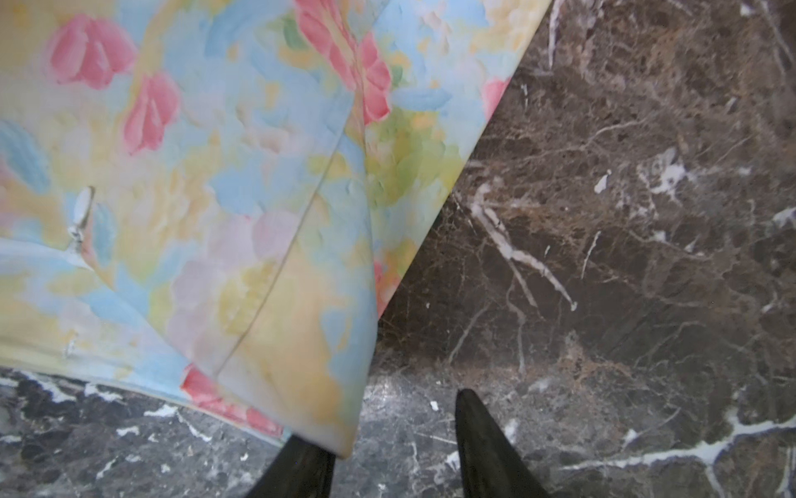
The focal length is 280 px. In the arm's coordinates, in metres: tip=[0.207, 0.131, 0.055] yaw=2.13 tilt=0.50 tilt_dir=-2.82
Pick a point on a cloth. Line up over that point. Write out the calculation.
Cloth: pixel (195, 97)
Going straight down, the gripper lands at: (385, 355)
Error right in the picture ≈ -0.072 m
Error up in the picture ≈ 0.099 m
Picture right, in the arm's axes = (cos(yaw), sin(yaw)) = (cos(2.13), sin(2.13)) = (-0.531, 0.848)
Picture up, in the arm's axes = (-sin(yaw), cos(yaw)) = (-0.848, -0.531)
Move = error right * picture right + error up * picture up = -0.072 * (-0.531, 0.848) + 0.099 * (-0.848, -0.531) = (-0.046, -0.114) m
Target = tip + move = (0.207, 0.131) + (-0.046, -0.114) = (0.161, 0.017) m
Distance to move = sqrt((-0.046)^2 + (-0.114)^2) = 0.123 m
Lined up before moving (within 0.02 m)? 0.123 >= 0.02, so no
